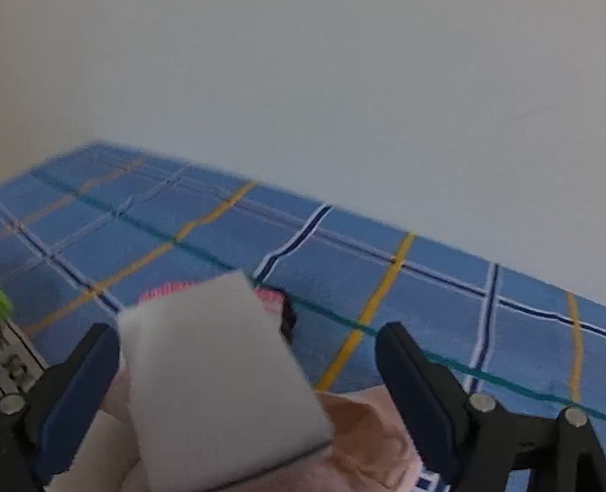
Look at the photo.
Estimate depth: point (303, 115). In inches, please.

11.7 in.

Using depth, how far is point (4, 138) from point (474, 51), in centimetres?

98.2 cm.

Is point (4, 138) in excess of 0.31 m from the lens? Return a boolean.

True

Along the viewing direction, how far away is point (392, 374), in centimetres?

9.8 cm.

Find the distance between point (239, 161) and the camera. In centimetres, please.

35.2 cm.

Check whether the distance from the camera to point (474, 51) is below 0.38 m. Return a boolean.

True

